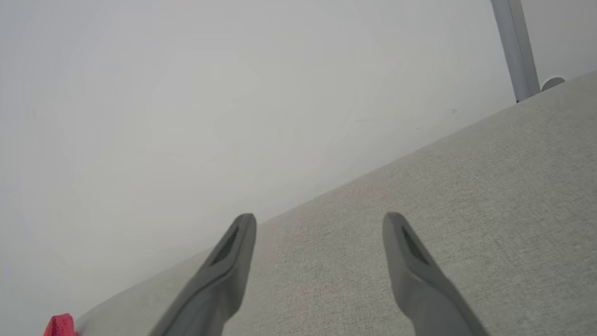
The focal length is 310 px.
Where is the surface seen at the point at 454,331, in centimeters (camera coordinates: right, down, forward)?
(3.2, 3.4, 6.3)

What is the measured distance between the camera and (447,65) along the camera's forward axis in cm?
49.8

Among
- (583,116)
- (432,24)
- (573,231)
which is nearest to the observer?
(573,231)

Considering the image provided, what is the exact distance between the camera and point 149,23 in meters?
0.49

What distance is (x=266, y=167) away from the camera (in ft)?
1.93

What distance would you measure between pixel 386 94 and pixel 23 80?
621 mm

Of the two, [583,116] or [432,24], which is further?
[432,24]

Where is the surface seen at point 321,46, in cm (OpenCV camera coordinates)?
(3.7, -19.5, 49.5)

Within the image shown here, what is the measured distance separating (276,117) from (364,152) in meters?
0.17

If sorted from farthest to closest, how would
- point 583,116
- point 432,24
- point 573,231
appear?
point 432,24 > point 583,116 > point 573,231

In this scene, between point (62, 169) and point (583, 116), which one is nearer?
point (583, 116)

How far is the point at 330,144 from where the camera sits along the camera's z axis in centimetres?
56.5

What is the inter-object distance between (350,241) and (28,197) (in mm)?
671

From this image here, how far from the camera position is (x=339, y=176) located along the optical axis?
0.59 meters

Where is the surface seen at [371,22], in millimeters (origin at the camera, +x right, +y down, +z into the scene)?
(114, -227, 477)

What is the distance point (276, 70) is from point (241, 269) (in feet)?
1.53

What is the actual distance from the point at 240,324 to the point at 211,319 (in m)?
0.28

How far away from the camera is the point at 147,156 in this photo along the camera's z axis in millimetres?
588

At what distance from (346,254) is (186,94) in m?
0.39

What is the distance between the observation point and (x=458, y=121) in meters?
0.54

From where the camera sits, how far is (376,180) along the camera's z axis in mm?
389

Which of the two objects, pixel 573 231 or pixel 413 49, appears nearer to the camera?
pixel 573 231

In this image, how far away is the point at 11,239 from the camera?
67.1cm
